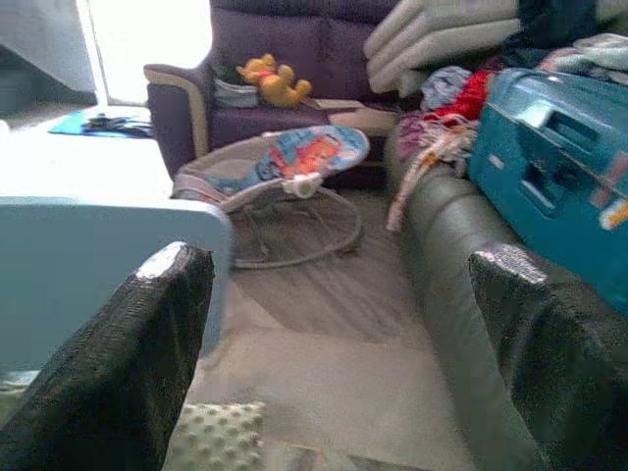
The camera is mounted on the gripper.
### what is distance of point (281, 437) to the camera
Looks like 88.2 centimetres.

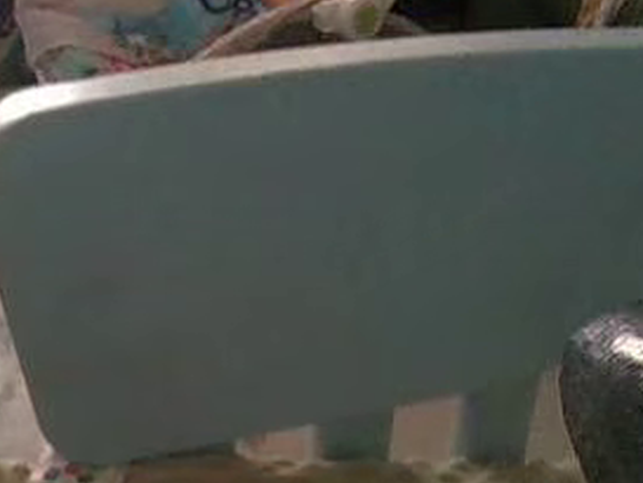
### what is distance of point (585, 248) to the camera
Looks like 51.9 centimetres.

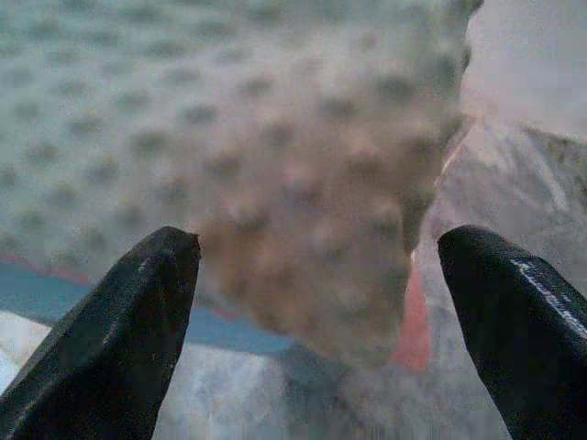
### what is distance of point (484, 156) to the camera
Looks like 59.4 centimetres.

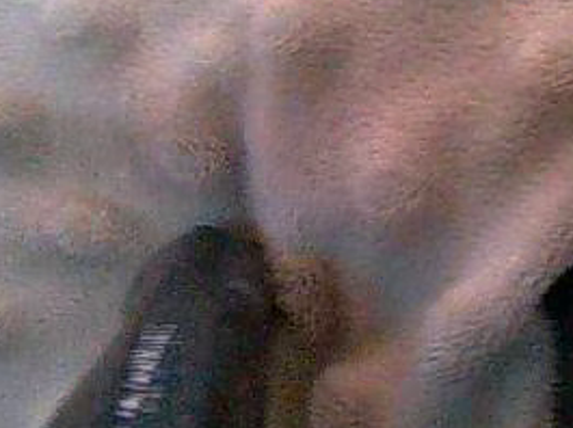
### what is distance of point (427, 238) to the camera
Looks like 8.2 centimetres.

